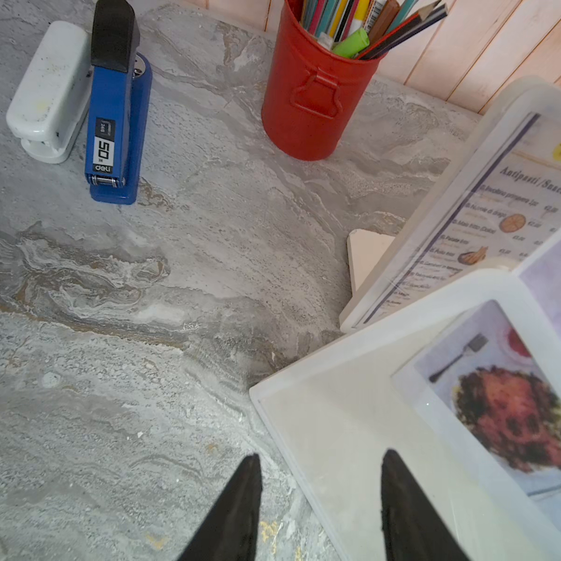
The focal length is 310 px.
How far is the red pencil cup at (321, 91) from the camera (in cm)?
26.7
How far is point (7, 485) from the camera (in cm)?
19.7
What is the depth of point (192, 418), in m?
0.24
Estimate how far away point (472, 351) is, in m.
0.11
